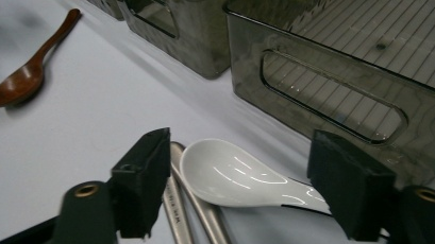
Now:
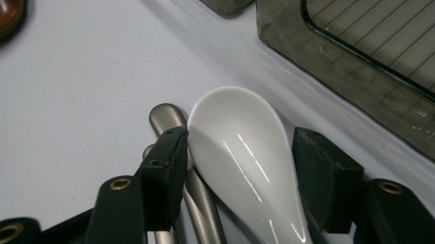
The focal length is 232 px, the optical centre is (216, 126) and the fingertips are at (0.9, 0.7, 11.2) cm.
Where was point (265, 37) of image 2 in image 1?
[239, 92]
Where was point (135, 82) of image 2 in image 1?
[145, 128]
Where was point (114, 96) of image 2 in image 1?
[128, 139]
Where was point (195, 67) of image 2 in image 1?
[190, 115]
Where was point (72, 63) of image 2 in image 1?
[89, 116]
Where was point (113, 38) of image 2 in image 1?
[122, 96]
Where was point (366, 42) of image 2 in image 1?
[304, 94]
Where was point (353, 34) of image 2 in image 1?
[295, 89]
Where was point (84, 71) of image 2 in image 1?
[100, 122]
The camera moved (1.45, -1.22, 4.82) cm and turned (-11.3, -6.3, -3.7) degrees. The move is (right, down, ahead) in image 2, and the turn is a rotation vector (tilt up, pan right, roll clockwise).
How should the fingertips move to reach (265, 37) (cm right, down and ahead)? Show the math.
In image 1: (239, 92)
Lens distortion: small
With the camera's turn undone = (239, 92) rotated by (11.3, 6.3, 3.7) degrees = (271, 45)
Shift in y = 45 - 37 = 8 px, too small to triangulate
Depth by eye ~ 13.2 cm
Right of the camera = (x - centre x) * depth / focal length = (265 - 216) * 13.2 / 232 = 2.8 cm
Down from the camera = (y - centre y) * depth / focal length = (37 - 126) * 13.2 / 232 = -5.1 cm
Offset = (right, down, depth) - fingertips = (2.8, -5.1, 13.2) - (0.9, 0.7, 11.2) = (1.9, -5.8, 2.0) cm
Between the fingers? no
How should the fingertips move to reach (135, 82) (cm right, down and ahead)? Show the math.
In image 1: (145, 128)
Lens distortion: small
With the camera's turn undone = (145, 128) rotated by (11.3, 6.3, 3.7) degrees = (173, 78)
Shift in x = 173 - 135 = 38 px
Pixels from centre = 173 - 216 = -43 px
Depth = (focal length * move right - pixels from centre * move ahead) / shift = (232 * 1.45 - (-43) * 4.82) / 38 = (336.4 - (-207.26)) / 38 = 543.66 / 38 = 14.3 cm
Right of the camera = (x - centre x) * depth / focal length = (135 - 216) * 14.3 / 232 = -5.0 cm
Down from the camera = (y - centre y) * depth / focal length = (82 - 126) * 14.3 / 232 = -2.7 cm
Offset = (right, down, depth) - fingertips = (-5.0, -2.7, 14.3) - (0.9, 0.7, 11.2) = (-5.9, -3.4, 3.1) cm
Between the fingers? no
